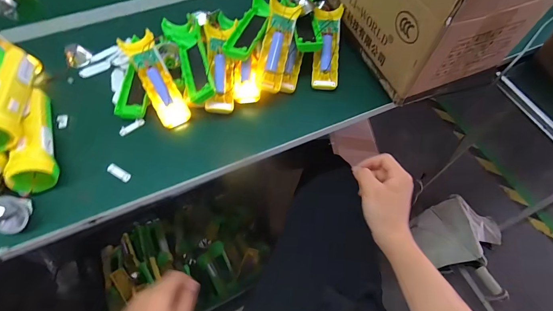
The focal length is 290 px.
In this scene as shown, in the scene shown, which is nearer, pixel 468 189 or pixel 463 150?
pixel 463 150

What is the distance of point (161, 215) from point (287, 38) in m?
0.959

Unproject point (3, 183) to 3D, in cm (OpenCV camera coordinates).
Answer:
(-34.9, 3.7, 38.8)

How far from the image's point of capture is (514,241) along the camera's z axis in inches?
47.81

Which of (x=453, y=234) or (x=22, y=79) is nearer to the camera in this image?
(x=22, y=79)

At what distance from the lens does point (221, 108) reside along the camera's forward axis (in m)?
0.455

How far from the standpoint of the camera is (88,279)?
107.7cm

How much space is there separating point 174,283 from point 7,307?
1.111 meters

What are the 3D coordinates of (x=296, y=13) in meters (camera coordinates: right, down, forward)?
(0.034, -0.231, 0.471)

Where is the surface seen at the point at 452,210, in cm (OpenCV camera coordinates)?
(61.7, 19.1, 96.8)

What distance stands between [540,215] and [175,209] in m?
1.543

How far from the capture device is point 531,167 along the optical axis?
1327 millimetres

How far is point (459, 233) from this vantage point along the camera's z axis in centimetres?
90.9

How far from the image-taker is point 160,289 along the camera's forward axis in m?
0.382

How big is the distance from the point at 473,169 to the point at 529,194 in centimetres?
34.1

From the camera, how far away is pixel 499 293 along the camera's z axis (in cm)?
89.1

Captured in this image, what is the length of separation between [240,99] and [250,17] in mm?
154

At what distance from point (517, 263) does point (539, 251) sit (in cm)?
10.4

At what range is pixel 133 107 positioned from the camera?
0.477m

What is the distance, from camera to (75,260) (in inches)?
41.84

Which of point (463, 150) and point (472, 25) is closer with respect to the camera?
point (472, 25)

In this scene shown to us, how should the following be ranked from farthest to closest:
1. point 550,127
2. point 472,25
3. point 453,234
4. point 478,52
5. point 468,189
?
point 468,189 > point 453,234 > point 550,127 > point 478,52 > point 472,25

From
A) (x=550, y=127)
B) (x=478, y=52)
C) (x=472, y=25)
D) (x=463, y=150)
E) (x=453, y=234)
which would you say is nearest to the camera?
(x=472, y=25)
